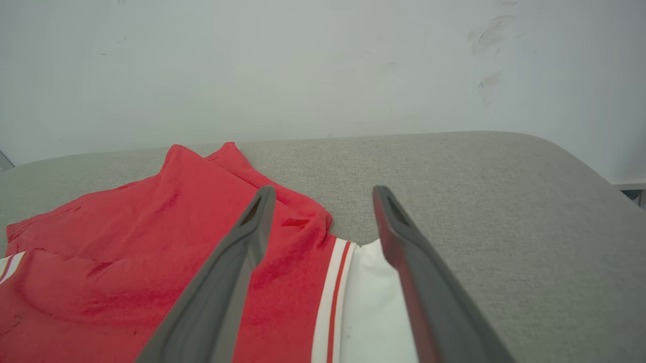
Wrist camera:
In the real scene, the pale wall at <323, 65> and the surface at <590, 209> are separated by 49 cm, point to point.
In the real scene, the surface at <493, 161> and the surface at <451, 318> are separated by 33 cm, point to point.
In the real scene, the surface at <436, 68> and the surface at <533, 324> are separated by 49 cm, point to point.
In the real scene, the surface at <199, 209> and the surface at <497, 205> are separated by 32 cm, point to point.
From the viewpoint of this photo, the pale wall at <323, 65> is 53 cm away.
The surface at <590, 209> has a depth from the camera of 24 cm.
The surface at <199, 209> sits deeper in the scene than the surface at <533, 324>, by 12 cm.
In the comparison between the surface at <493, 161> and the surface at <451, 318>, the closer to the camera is the surface at <451, 318>.
